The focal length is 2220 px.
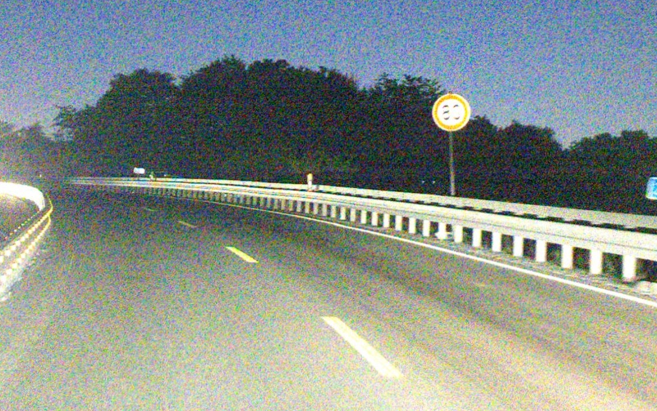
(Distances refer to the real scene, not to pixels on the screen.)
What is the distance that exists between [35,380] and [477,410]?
3204mm

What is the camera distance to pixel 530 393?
48.0 feet

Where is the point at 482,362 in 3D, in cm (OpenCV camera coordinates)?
(116, 118, 1679)

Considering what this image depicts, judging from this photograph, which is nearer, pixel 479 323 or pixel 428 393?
pixel 428 393

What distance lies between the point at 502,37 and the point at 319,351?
28025 mm

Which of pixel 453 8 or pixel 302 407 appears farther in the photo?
pixel 453 8

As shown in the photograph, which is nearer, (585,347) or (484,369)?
(484,369)

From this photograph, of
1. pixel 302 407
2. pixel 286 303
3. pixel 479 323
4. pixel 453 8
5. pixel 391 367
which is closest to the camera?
pixel 302 407

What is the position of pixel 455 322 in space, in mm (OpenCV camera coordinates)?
(1184, 1084, 20782)

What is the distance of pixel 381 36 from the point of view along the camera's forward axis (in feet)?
148

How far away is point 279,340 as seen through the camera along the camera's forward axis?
1875 centimetres

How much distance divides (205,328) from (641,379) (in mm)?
5370

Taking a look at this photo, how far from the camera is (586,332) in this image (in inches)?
785

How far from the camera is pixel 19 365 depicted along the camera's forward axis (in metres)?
16.2

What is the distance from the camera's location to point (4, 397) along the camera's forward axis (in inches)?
553

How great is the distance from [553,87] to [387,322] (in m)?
24.6

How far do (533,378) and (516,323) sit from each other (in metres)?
5.11

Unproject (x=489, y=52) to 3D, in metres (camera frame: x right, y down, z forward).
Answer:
(3.26, -3.08, 45.19)

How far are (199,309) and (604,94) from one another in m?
24.0

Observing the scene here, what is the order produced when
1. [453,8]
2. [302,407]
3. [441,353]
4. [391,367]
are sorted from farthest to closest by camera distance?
[453,8] → [441,353] → [391,367] → [302,407]

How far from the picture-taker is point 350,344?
18.4 m

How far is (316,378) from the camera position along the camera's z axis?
15513 mm

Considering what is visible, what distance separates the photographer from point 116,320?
818 inches
